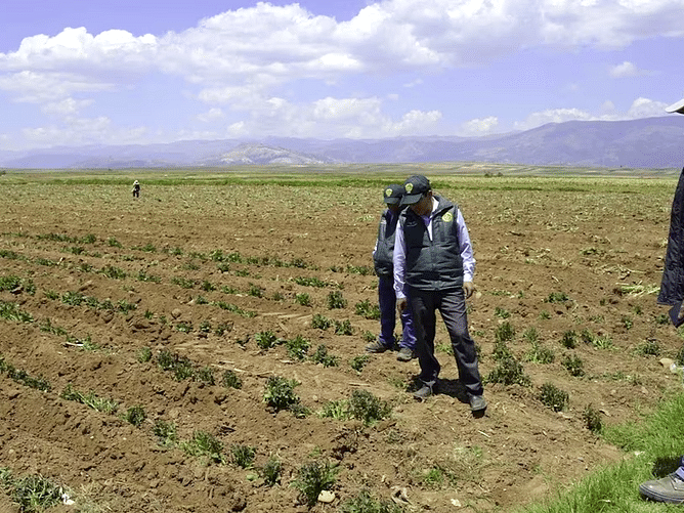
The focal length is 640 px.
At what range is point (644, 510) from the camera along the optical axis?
4675 mm

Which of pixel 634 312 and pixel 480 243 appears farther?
pixel 480 243

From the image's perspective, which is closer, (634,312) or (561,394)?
(561,394)

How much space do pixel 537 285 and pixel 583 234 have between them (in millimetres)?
8077

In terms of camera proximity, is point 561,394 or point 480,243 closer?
point 561,394

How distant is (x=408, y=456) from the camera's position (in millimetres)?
5589

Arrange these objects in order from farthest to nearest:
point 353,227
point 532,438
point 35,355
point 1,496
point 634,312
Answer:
point 353,227
point 634,312
point 35,355
point 532,438
point 1,496

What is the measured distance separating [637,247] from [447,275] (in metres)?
13.4

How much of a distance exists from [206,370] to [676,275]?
189 inches

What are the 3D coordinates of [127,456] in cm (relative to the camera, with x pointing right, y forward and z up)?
(-188, 555, -175)

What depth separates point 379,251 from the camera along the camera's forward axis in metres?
8.17

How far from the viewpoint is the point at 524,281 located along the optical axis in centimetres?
1301

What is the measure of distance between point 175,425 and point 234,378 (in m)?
1.06

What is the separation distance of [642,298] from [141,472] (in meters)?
9.64

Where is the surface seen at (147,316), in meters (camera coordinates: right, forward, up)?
(-2.94, 9.59, -0.91)

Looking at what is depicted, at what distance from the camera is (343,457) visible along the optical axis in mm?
5583

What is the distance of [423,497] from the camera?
16.7 ft

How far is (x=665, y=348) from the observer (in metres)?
8.96

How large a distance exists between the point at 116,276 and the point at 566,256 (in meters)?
10.7

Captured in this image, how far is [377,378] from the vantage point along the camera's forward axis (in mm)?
7475

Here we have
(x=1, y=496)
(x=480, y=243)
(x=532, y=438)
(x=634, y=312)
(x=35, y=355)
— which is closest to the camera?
(x=1, y=496)

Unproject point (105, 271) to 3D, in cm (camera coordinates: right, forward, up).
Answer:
(-492, 1317, -32)

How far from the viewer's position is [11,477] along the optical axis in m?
5.17
